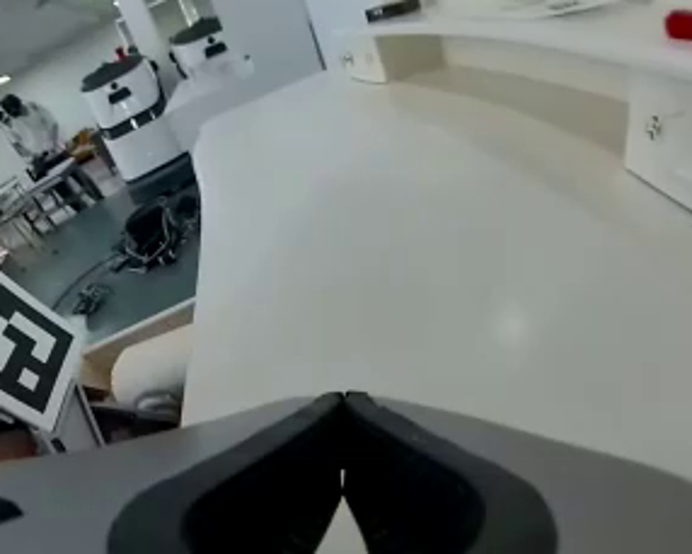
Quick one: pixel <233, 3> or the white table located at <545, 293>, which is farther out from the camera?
Pixel <233, 3>.

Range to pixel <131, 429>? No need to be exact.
8 inches.

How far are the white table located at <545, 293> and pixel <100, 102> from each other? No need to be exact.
112 inches.

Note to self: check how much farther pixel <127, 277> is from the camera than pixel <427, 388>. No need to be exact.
67 inches.

